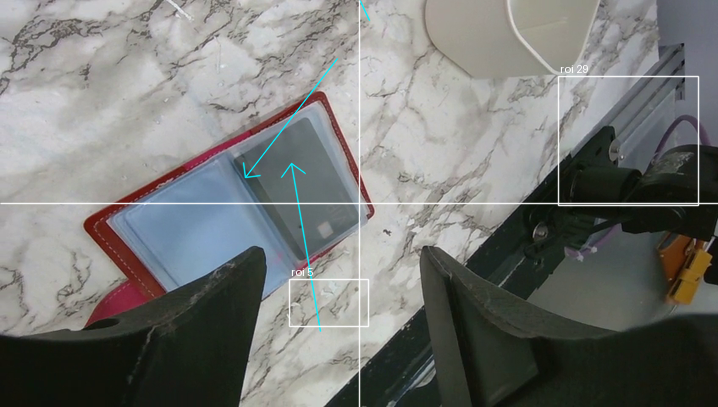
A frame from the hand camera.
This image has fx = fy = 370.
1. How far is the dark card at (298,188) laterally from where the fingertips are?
About 3.4 centimetres left.
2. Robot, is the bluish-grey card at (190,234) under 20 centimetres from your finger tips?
yep
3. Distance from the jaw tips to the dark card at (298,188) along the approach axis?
8.3 centimetres.
